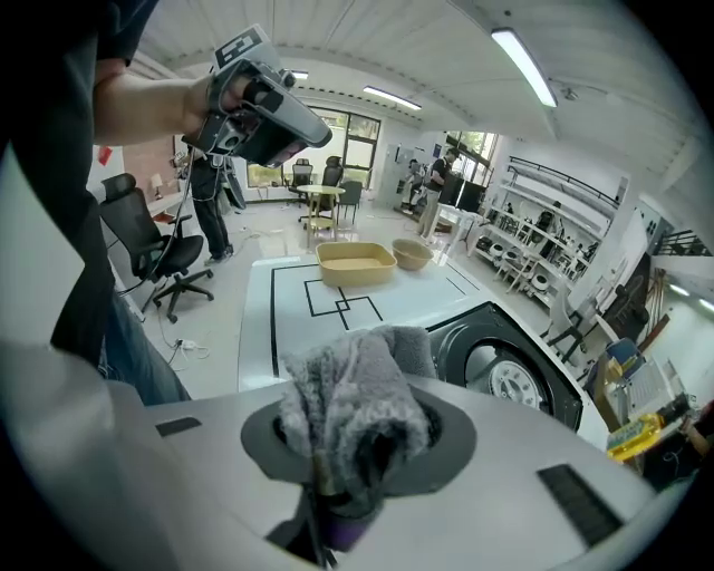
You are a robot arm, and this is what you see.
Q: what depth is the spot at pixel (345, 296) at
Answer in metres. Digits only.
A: 0.32
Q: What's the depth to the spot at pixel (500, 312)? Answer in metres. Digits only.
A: 0.35
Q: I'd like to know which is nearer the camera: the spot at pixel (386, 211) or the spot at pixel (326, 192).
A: spot at pixel (326, 192)
